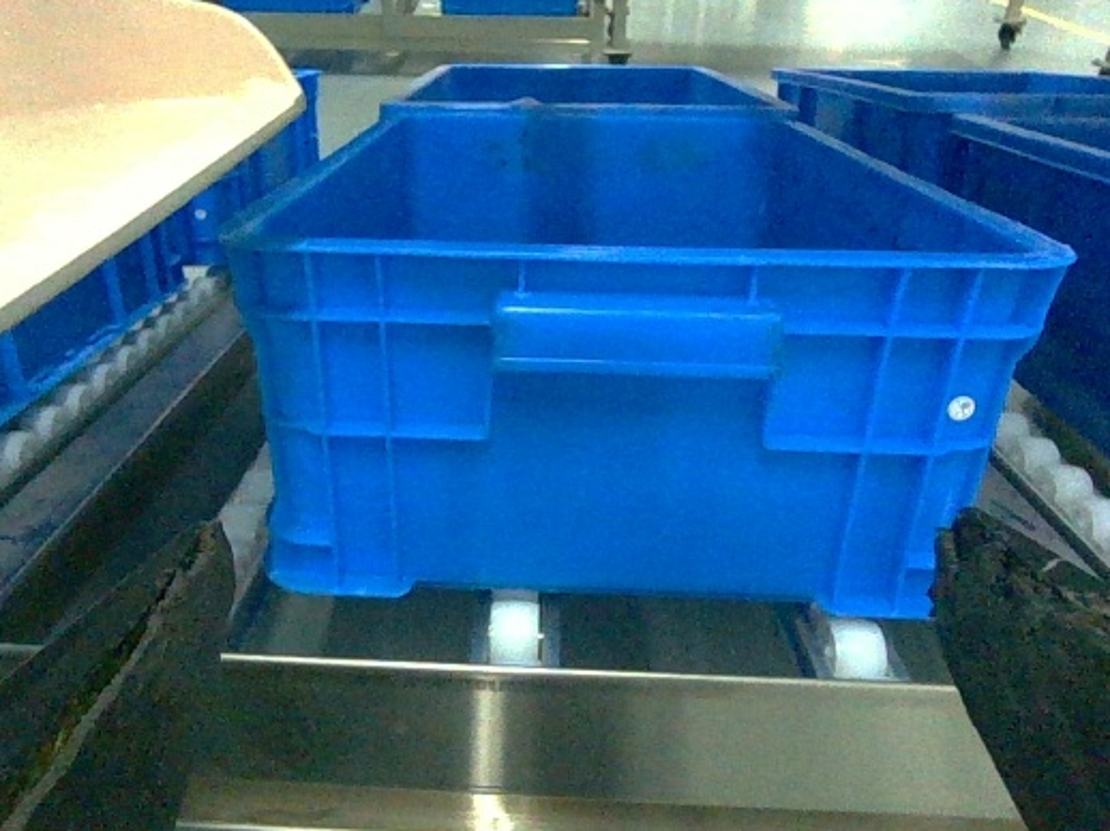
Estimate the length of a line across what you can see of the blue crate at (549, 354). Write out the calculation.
True size ≈ 29.1 cm
Edge pixels: (256, 343), (1012, 372)
Apparent size = √((1012 − 256)² + (372 − 343)²) = 757 px
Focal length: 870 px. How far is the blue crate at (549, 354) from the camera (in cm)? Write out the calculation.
Depth = focal length × true size ÷ apparent size = 870 × 29.1 ÷ 757 = 33.4 cm
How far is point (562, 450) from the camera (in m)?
0.345
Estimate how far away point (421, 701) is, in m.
0.325
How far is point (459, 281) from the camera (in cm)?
31.5
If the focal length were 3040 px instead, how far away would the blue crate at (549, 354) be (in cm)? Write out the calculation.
Depth = focal length × true size ÷ apparent size = 3040 × 29.1 ÷ 757 = 116.9 cm
